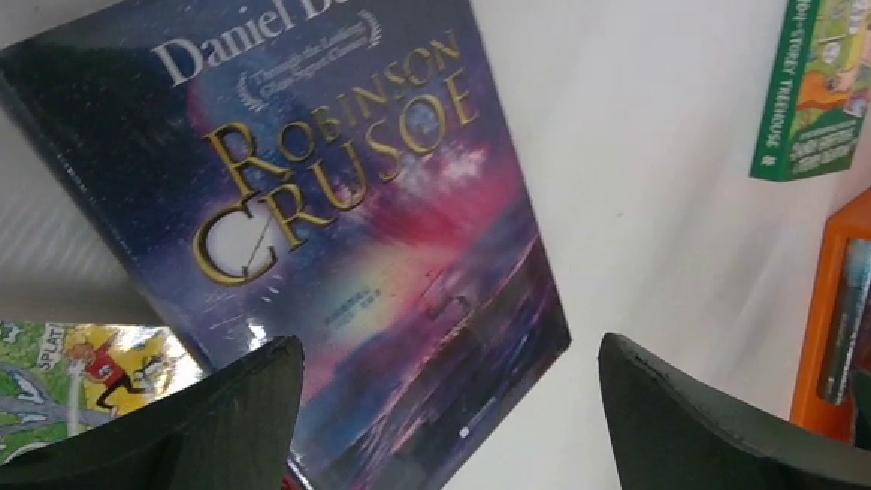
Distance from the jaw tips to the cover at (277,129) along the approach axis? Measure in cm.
6.7 cm.

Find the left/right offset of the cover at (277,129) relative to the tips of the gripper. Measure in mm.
53 mm to the left.

